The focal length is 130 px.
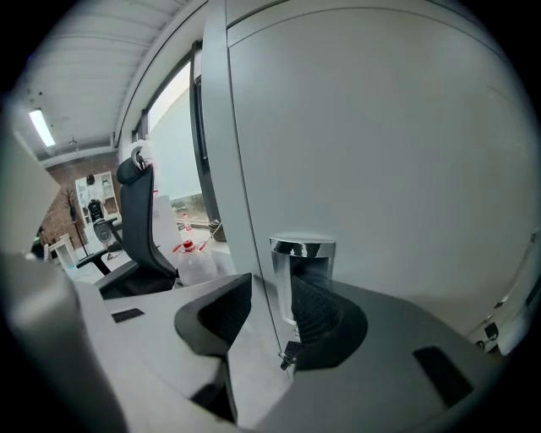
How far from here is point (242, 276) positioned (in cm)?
10.0

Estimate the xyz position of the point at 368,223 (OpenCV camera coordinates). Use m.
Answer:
(0.054, 0.005, 0.060)

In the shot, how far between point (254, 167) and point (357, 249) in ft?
0.29

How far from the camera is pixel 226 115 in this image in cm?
7.9

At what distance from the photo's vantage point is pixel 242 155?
0.08 metres

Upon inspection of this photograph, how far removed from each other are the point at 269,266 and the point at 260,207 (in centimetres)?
4.9

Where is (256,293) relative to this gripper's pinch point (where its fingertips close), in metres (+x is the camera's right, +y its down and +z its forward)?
(-0.007, 0.023, 0.007)

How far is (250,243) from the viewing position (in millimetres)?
101

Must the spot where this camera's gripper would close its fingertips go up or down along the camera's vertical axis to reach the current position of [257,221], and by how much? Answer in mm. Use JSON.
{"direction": "up", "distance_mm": 48}

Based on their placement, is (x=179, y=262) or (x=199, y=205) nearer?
(x=179, y=262)

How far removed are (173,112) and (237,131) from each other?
201.6cm

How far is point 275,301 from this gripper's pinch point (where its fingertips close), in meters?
0.03

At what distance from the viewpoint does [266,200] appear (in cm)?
8.7

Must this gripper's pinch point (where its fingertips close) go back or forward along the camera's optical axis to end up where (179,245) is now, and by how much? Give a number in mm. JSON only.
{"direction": "forward", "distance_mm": 696}

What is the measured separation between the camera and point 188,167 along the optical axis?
1.23 m

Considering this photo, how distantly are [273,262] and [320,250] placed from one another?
3.9 cm

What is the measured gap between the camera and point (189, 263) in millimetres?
727

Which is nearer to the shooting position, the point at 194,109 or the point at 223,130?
the point at 223,130

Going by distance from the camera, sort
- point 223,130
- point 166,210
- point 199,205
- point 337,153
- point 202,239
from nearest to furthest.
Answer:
1. point 337,153
2. point 223,130
3. point 166,210
4. point 202,239
5. point 199,205

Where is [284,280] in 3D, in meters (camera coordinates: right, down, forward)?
(0.011, 0.054, 0.098)

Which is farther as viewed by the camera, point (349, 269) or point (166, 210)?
point (166, 210)

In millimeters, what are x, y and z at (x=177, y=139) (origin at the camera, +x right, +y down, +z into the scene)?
(-1132, -903, 1203)

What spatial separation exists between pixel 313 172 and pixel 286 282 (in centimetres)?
8.6

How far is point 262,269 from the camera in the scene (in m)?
0.10

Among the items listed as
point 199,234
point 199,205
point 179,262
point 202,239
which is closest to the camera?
point 179,262

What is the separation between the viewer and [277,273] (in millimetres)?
99

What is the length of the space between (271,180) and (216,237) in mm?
1005
